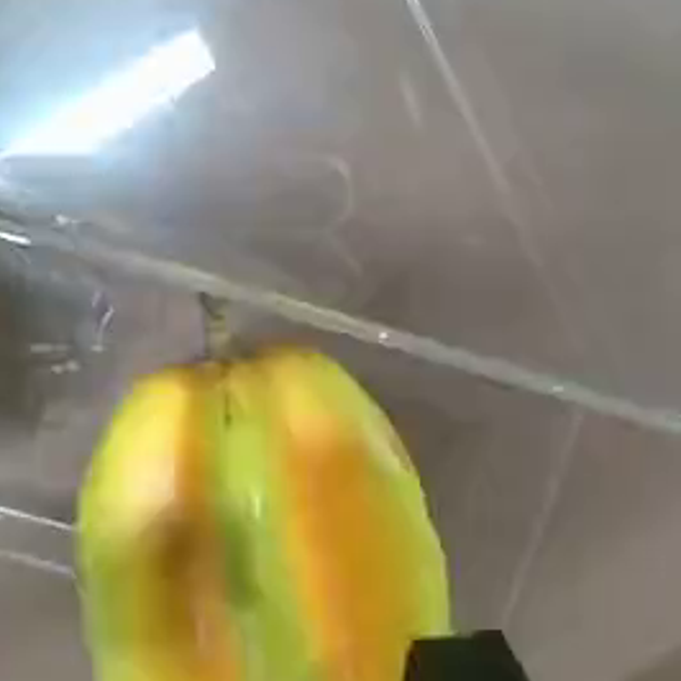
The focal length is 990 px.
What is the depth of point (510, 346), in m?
0.26
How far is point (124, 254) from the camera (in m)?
0.25
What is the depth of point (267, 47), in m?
0.24
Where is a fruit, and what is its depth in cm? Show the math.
Location: (264, 582)
Edges: (87, 643), (445, 577)
Apparent span = sqrt((445 - 87)**2 + (643 - 577)**2) = 364 px
True span ~ 7.0 cm
Distance = focal length * true span / apparent span = 990 * 7.0 / 364 = 19.0 cm
